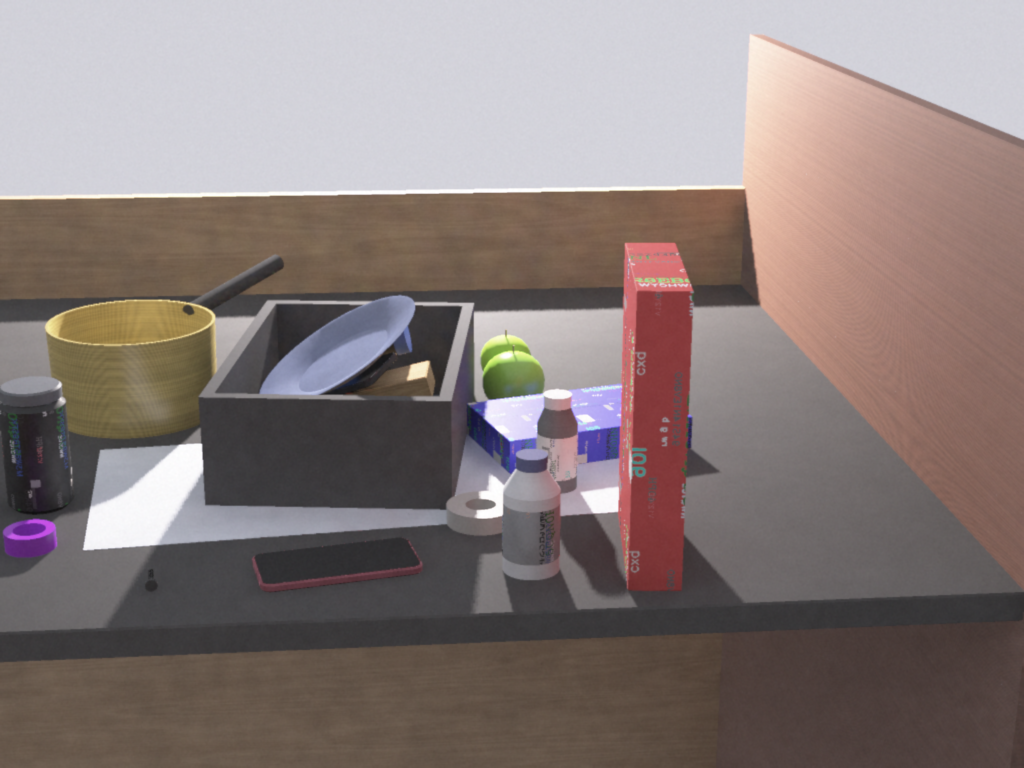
the pot at (140, 372) depth from viewpoint ... 1.80 metres
the jar at (35, 445) depth from viewpoint ... 1.58 metres
the spot at (73, 343) depth from viewpoint ... 1.80 metres
the spot at (515, 522) depth from viewpoint ... 1.45 metres
